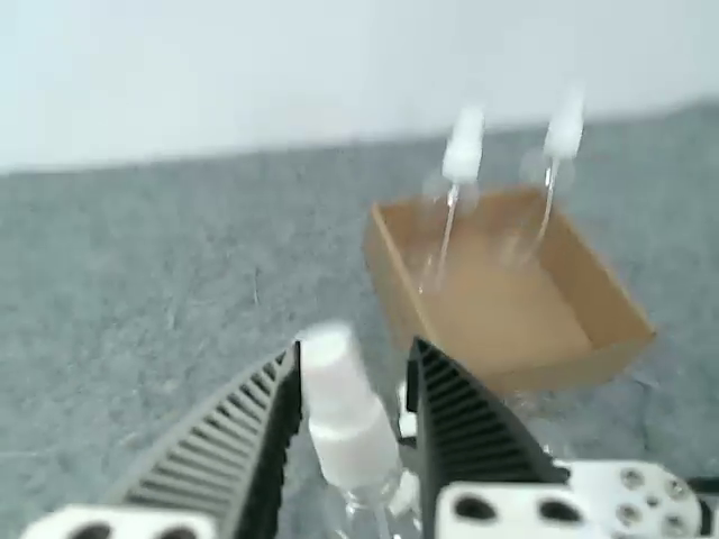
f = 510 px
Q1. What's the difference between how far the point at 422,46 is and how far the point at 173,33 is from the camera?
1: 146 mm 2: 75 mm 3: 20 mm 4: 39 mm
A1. 2

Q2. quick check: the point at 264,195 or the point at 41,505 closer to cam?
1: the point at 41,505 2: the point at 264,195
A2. 1

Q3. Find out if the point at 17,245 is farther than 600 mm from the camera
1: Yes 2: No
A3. 2

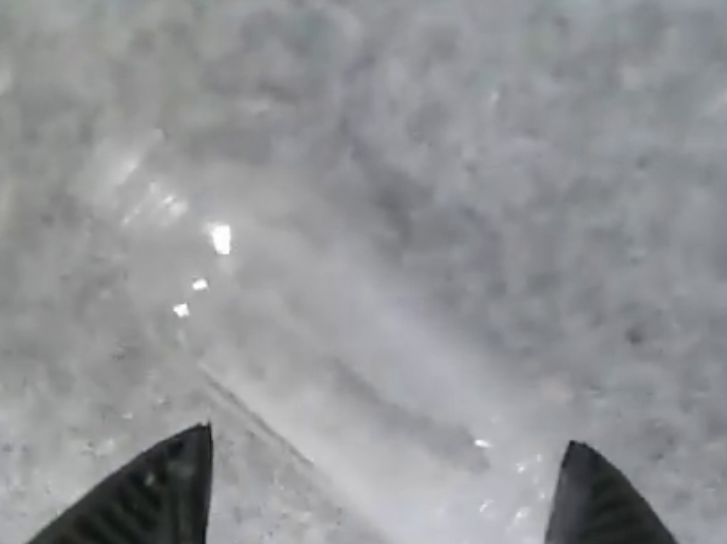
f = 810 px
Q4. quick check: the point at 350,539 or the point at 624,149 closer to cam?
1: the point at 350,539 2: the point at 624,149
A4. 2

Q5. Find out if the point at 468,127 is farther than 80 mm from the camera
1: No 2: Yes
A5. 2

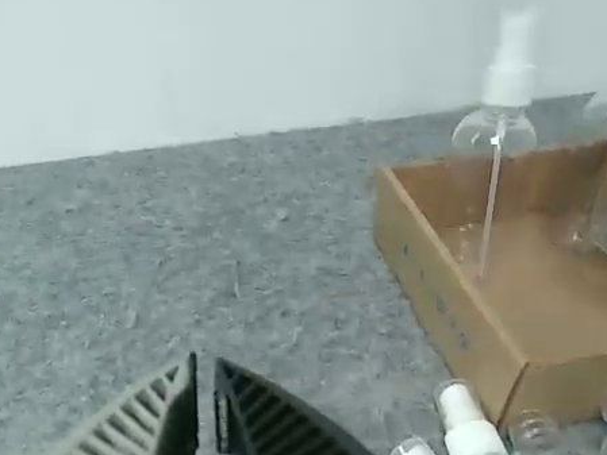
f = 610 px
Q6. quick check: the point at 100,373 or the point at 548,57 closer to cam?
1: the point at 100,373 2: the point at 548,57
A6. 1

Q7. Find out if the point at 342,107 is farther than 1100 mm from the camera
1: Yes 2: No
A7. 2

